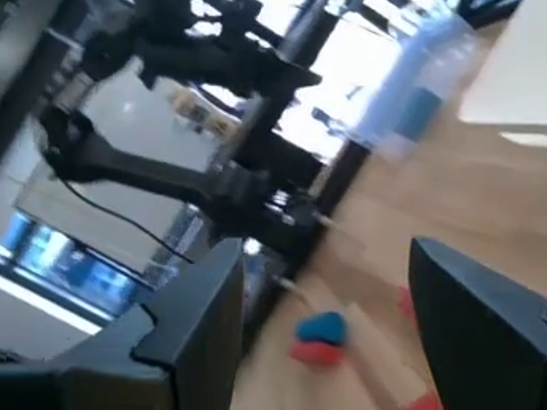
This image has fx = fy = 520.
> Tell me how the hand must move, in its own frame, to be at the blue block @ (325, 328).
3.1 cm to the right, 27.7 cm down, 33.6 cm forward
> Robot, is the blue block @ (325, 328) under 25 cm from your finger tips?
no
